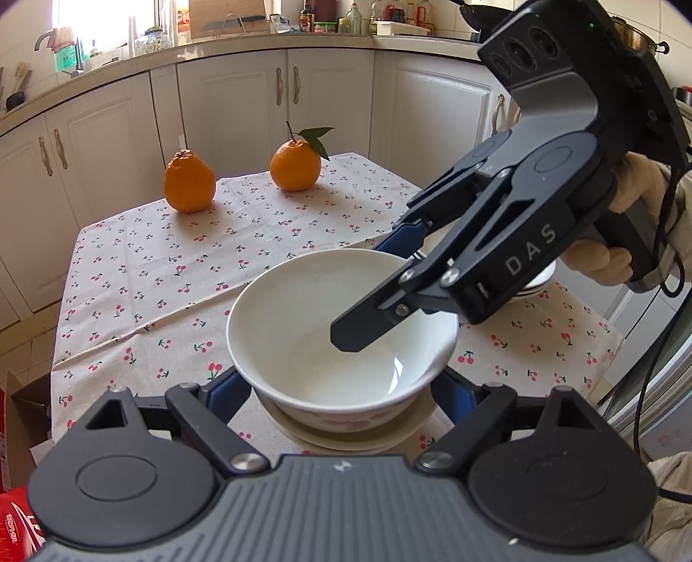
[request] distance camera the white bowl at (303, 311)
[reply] About 19.3cm
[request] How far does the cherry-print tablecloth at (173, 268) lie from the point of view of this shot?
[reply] About 33.6cm
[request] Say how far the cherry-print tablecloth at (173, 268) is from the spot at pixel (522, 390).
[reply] About 37.9cm
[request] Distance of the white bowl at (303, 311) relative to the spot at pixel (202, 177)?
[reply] About 32.5cm
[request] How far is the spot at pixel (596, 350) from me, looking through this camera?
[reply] About 25.9cm
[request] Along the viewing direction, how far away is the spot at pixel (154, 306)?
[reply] About 29.1cm
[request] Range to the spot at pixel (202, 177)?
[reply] About 40.5cm
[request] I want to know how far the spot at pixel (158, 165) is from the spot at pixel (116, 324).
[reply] About 85.2cm
